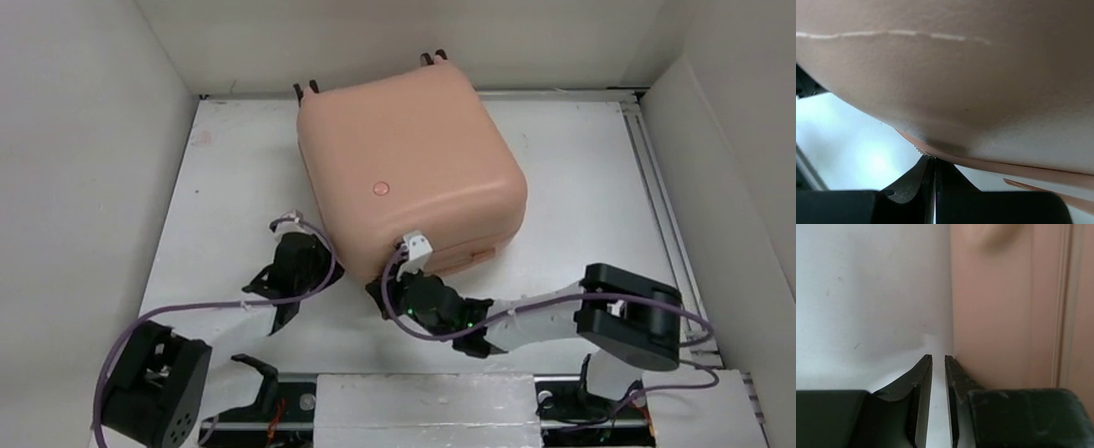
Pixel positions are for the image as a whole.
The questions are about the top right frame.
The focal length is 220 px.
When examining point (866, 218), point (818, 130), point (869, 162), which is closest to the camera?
point (866, 218)

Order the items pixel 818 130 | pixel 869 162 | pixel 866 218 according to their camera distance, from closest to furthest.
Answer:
pixel 866 218
pixel 869 162
pixel 818 130

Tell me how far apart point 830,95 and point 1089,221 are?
1.253ft

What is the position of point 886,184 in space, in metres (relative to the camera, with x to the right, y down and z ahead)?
(-0.069, 0.086, 0.258)

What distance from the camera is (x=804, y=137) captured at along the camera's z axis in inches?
14.30

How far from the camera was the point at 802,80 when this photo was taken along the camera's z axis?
0.530 ft

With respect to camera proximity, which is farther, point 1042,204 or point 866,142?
point 866,142

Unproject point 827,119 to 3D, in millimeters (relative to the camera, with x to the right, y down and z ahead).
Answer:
(-189, 12, 350)

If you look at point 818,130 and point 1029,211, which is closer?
point 1029,211

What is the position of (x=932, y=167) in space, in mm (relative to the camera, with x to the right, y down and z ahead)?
(-6, 26, 103)

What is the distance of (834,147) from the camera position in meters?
0.321

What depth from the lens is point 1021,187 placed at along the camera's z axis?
0.191m

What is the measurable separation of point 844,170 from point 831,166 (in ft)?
0.096

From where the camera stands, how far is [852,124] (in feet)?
1.048

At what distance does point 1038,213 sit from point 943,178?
0.196 ft

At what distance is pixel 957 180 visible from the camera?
86 millimetres

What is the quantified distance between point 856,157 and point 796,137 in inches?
6.27

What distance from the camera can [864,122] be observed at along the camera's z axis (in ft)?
1.017

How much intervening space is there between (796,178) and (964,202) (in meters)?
0.380

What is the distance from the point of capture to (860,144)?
29.9cm

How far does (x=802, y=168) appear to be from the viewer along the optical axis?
33.6 centimetres

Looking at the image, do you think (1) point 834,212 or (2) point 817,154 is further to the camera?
(2) point 817,154
